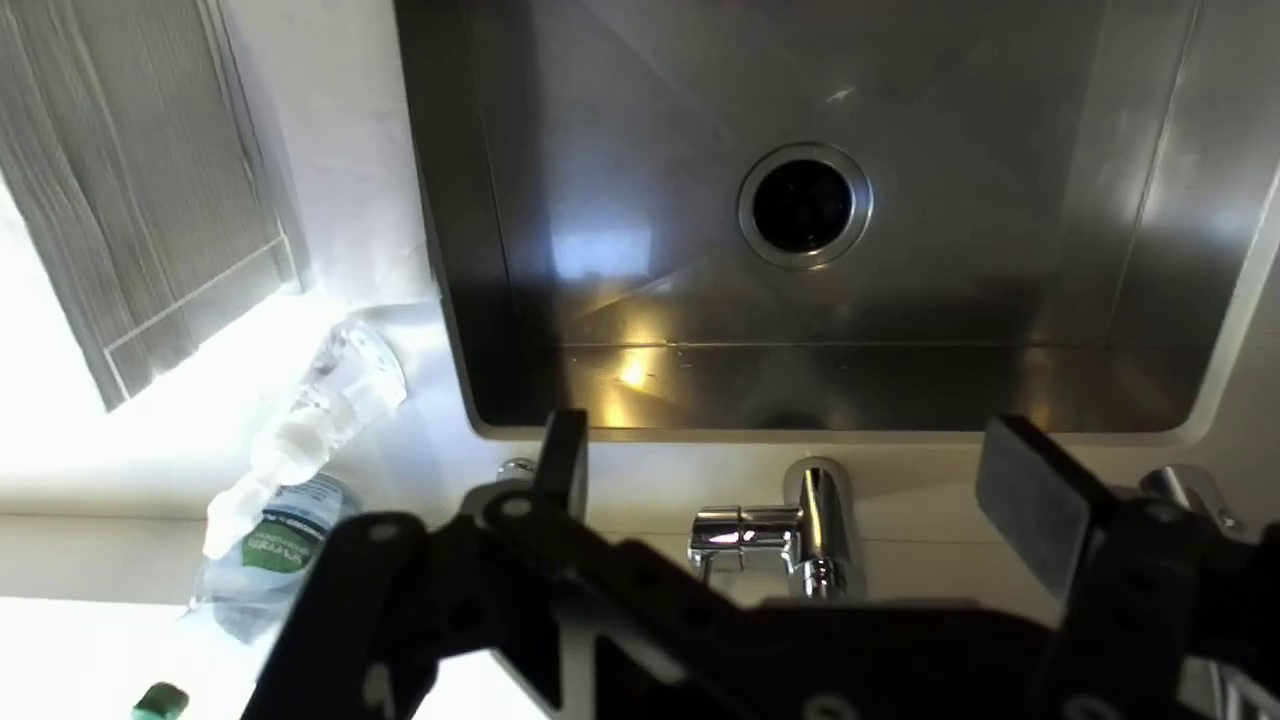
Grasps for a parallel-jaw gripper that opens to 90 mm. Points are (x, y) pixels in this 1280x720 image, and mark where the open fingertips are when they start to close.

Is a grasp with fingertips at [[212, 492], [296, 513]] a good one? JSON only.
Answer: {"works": true}

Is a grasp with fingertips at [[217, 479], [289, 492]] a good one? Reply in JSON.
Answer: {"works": true}

